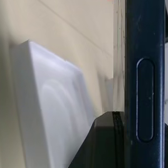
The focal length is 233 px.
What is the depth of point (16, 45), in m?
0.232
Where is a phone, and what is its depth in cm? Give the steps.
Pixel: (146, 92)
Edges: (125, 97), (164, 97)
Size in the image = 164 − 125 = 39 px
Actual size ≈ 1.0 cm
Distance from the camera = focal length × actual size ÷ size in the image = 233 × 1.0 ÷ 39 = 6.0 cm
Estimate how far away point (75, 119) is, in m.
0.285
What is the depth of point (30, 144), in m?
0.195
